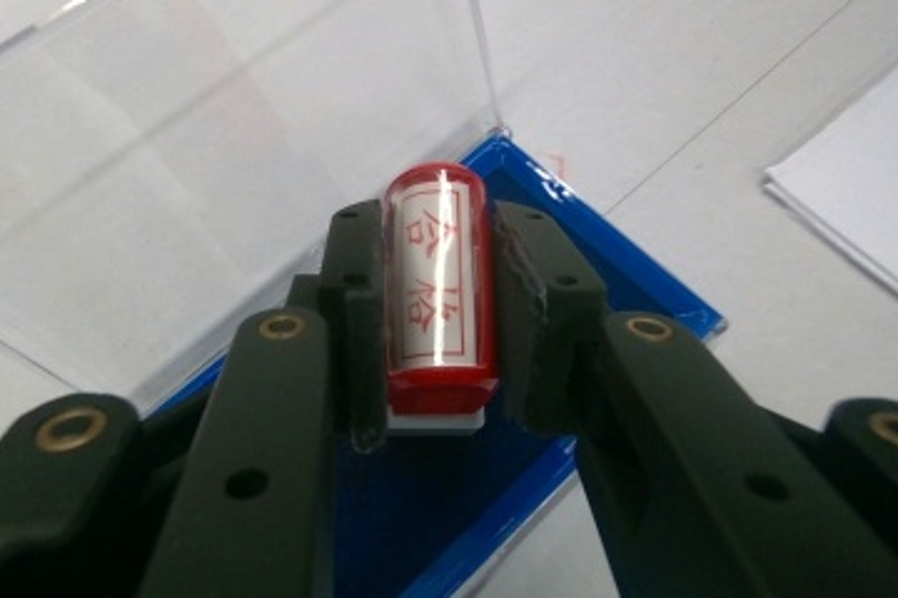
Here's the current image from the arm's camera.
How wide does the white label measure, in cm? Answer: about 1.5 centimetres
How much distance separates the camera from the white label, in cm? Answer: about 10.2 centimetres
